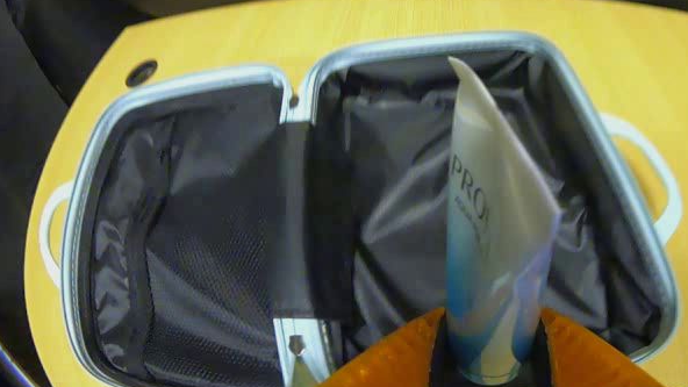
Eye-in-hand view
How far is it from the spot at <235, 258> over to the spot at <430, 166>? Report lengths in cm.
approx 17.1 centimetres
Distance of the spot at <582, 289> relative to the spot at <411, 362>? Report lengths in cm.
Estimated: 17.8 centimetres.
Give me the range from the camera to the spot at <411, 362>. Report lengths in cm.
Roughly 10.4 centimetres.
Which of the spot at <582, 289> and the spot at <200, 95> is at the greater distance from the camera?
I'd go with the spot at <200, 95>.
